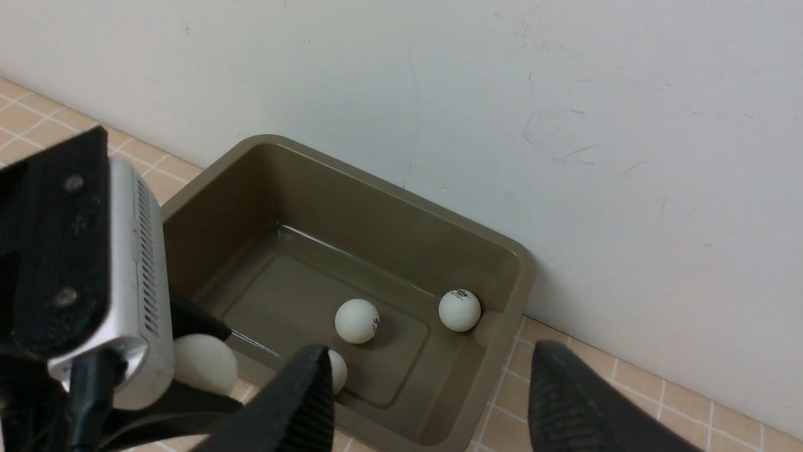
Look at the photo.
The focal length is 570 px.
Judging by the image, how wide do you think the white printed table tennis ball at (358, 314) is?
roughly 3.8 cm
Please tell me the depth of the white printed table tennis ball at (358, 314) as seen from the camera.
roughly 50.2 cm
